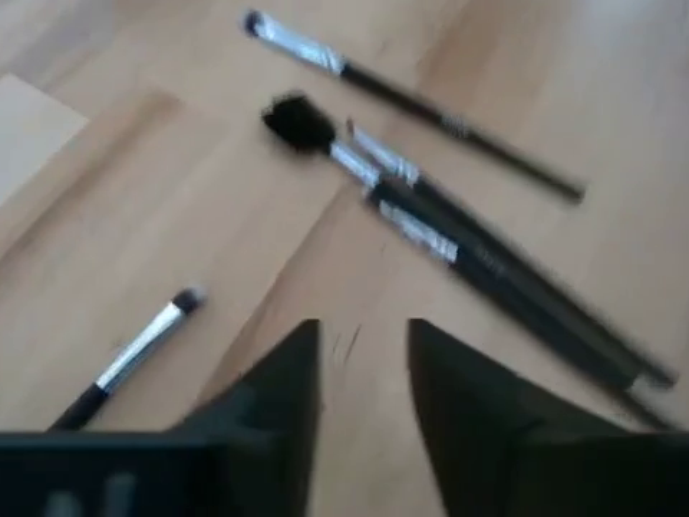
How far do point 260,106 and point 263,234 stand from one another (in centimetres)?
5.7

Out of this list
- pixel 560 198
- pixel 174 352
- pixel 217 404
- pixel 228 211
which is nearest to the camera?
pixel 217 404

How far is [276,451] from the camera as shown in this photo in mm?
57

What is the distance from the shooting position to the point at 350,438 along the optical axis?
5.47 inches

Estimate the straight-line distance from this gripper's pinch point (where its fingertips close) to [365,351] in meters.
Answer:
0.042

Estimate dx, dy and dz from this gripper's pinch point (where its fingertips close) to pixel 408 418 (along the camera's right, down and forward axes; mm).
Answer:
(14, 29, 34)

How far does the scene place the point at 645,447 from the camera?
0.039 meters

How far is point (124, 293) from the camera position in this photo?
0.483 feet

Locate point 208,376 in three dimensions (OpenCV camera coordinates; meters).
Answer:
(-0.042, 0.036, 0.140)

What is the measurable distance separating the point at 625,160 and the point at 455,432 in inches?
6.68

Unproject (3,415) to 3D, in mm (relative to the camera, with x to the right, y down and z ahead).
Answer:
(-98, 45, 128)

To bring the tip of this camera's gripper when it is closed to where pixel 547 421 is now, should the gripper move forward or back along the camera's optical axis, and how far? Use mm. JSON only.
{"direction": "back", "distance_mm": 48}

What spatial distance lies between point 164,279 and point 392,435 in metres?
0.088

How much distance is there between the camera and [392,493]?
13.4 centimetres

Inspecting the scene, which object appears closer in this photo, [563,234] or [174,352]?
[174,352]

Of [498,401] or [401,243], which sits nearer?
[498,401]

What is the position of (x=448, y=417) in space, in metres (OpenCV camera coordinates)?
(0.018, 0.027, 0.080)

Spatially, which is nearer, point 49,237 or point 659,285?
point 49,237

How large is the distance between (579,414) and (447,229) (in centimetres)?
10.9

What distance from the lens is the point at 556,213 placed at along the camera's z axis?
0.596ft

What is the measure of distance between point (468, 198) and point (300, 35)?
102mm

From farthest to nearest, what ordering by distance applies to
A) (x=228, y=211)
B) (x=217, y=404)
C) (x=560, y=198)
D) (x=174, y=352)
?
(x=560, y=198), (x=228, y=211), (x=174, y=352), (x=217, y=404)

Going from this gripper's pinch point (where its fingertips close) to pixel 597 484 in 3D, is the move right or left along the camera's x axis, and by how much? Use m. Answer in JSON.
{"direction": "right", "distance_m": 0.018}

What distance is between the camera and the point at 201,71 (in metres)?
0.188

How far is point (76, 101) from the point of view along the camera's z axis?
17.4 centimetres

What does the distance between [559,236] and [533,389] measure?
0.121m

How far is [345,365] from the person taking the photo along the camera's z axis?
14.7 centimetres
